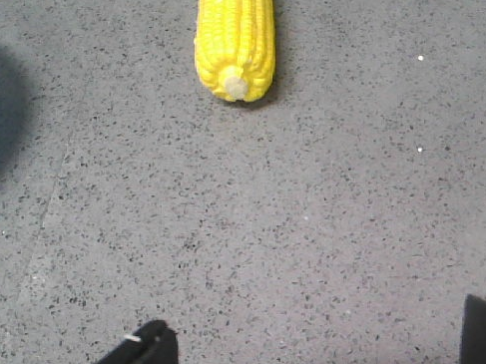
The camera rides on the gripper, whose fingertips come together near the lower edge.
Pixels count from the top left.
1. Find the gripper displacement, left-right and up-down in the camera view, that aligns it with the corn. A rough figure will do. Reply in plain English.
Shift 51 millimeters to the left and 59 millimeters up.
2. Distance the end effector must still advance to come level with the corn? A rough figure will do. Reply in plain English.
Roughly 207 millimeters.
